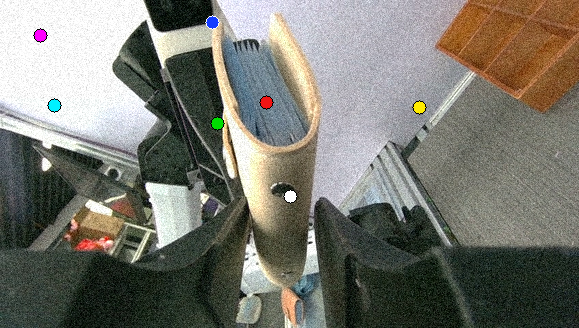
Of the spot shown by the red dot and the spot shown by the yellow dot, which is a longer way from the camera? The spot shown by the yellow dot is farther.
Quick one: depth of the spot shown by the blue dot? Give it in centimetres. It's 20.6 centimetres away.
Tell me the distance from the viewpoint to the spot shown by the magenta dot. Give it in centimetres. I'd say 54.8 centimetres.
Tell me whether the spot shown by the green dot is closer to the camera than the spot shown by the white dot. no
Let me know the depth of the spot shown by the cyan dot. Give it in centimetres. About 63.3 centimetres from the camera.
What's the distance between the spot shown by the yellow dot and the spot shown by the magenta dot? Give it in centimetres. My estimate is 77.3 centimetres.
